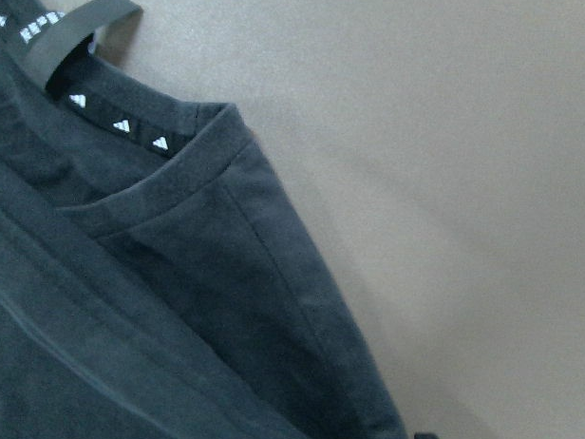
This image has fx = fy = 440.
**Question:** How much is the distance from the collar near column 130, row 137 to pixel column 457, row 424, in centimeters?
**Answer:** around 16.5 cm

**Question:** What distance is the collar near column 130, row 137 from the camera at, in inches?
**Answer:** around 7.0 in

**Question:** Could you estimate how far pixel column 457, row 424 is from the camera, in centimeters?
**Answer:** around 15.7 cm

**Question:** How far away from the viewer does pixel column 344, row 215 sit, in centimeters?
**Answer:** around 16.9 cm

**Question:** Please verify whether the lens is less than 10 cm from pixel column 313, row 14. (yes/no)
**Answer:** no

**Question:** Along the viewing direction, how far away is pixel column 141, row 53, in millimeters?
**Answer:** around 186 mm

